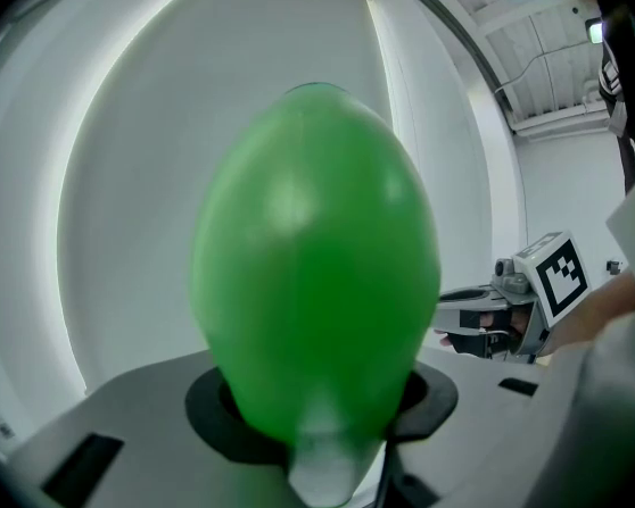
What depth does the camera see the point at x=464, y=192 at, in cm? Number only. 28.0
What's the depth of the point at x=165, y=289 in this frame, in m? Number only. 0.246
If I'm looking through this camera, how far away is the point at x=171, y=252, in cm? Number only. 24.8
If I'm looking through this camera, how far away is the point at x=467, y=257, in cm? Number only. 28.4
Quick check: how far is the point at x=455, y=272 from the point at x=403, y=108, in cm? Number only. 47.4
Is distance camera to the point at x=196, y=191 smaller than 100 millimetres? No.
